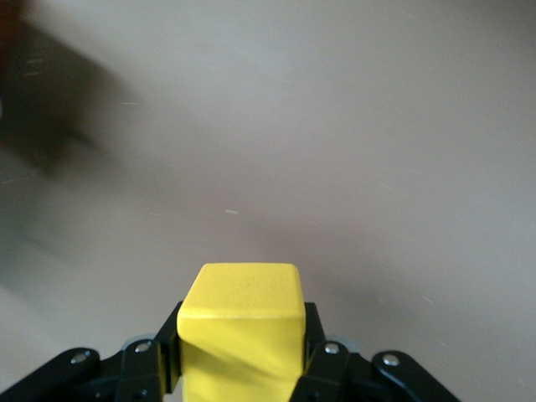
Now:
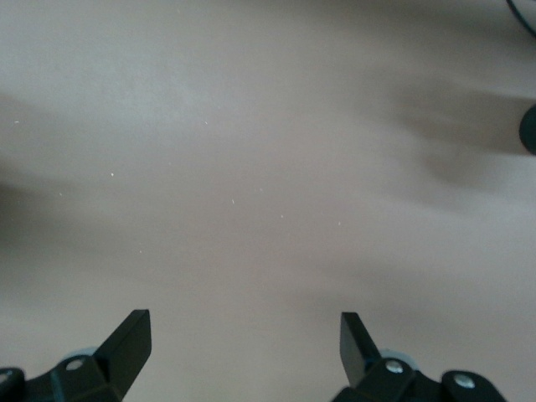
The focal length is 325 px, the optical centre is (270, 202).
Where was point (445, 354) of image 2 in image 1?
out of view
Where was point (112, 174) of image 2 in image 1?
[231, 207]
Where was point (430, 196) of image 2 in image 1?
out of view
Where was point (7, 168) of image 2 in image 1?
[99, 156]
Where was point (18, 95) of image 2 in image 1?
[141, 65]
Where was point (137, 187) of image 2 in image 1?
[259, 234]
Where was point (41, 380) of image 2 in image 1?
on the gripper
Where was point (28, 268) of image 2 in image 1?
[88, 285]
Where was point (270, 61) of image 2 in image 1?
[518, 122]
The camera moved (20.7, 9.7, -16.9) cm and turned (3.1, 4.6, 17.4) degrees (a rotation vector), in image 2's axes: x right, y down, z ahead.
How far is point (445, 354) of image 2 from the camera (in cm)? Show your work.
In image 1: out of view, so can't triangulate
Depth ≈ 61.0 cm
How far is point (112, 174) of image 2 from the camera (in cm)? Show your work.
In image 1: (231, 207)
Lens distortion: small
Without the rotation = (231, 207) rotated by (-3.1, -4.6, -17.4) degrees = (210, 240)
Disparity in x = 210 - 112 = 98 px
Pixels from centre = 210 - 270 = -60 px
Depth = (focal length * move right - pixels from centre * move ahead) / disparity = (325 * 20.7 - (-60) * (-16.9)) / 98 = (6727.5 - 1014) / 98 = 5713.5 / 98 = 58.3 cm
